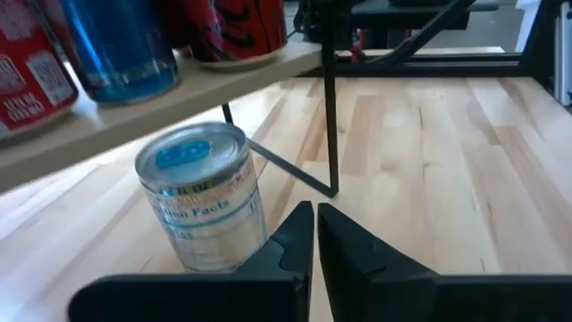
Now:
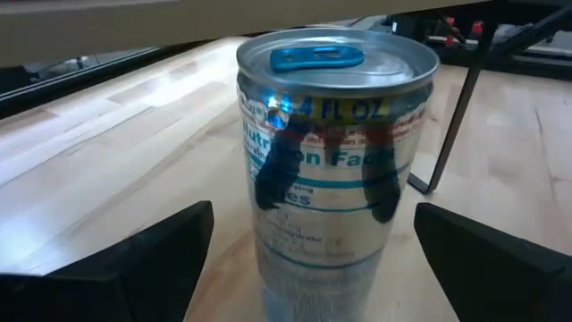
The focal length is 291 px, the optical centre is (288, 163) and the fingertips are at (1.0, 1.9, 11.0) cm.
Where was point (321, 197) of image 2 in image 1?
[195, 232]
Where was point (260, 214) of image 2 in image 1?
[173, 247]
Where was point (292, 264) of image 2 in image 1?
[200, 272]
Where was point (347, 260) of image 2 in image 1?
[231, 262]
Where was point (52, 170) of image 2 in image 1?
[18, 240]
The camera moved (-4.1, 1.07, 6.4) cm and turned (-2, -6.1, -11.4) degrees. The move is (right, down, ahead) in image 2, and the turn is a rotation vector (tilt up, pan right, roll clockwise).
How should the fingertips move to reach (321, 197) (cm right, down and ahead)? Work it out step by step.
Same point in image 1: (195, 232)
Lens distortion: small
Corrected for the turn = (195, 232) rotated by (2, 6.1, 11.4) degrees = (218, 204)
Disparity in x = 218 − 321 = -103 px
Pixels from centre = 218 − 288 = -70 px
Depth = (focal length × move right − pixels from centre × move ahead) / disparity = (291 × (-4.1) − (-70) × 6.4) / (-103) = (-1193.1 − (-448)) / (-103) = -745.1 / (-103) = 7.2 cm
Right of the camera = (x − centre x) × depth / focal length = (321 − 288) × 7.2 / 291 = 0.8 cm
Down from the camera = (y − centre y) × depth / focal length = (197 − 163) × 7.2 / 291 = 0.8 cm
From the fingertips = (right, down, depth) − fingertips = (0.8, 0.8, 7.2) − (1.0, 1.9, 11.0) = (-0.2, -1.1, -3.8) cm
Would closing now pinch that exact spot? no
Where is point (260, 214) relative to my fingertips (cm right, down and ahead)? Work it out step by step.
Same point in image 1: (173, 247)
Lens distortion: small
Corrected for the turn = (173, 247) rotated by (2, 6.1, 11.4) degrees = (196, 213)
Disparity in x = 196 − 260 = -64 px
Pixels from centre = 196 − 288 = -92 px
Depth = (focal length × move right − pixels from centre × move ahead) / disparity = (291 × (-4.1) − (-92) × 6.4) / (-64) = (-1193.1 − (-588.8)) / (-64) = -604.3 / (-64) = 9.4 cm
Right of the camera = (x − centre x) × depth / focal length = (260 − 288) × 9.4 / 291 = -0.9 cm
Down from the camera = (y − centre y) × depth / focal length = (214 − 163) × 9.4 / 291 = 1.6 cm
From the fingertips = (right, down, depth) − fingertips = (-0.9, 1.6, 9.4) − (1.0, 1.9, 11.0) = (-1.9, -0.3, -1.6) cm
Would closing now pinch that exact spot? yes
